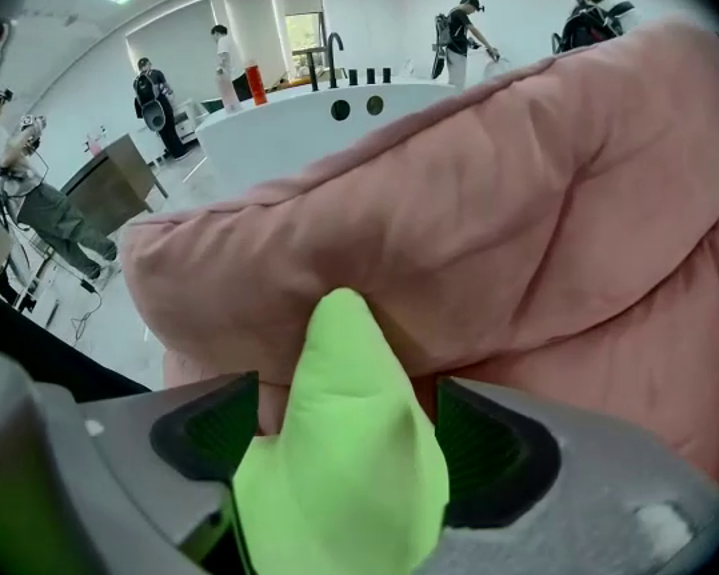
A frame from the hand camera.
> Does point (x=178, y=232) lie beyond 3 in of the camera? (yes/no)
Yes
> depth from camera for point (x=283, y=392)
About 7.5 in from the camera.
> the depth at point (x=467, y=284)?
Around 4.4 in.
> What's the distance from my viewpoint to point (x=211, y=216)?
I'd estimate 4.7 in.
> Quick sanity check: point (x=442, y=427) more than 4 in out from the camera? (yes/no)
No
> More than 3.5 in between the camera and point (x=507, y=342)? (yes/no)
Yes
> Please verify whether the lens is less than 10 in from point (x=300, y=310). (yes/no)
Yes
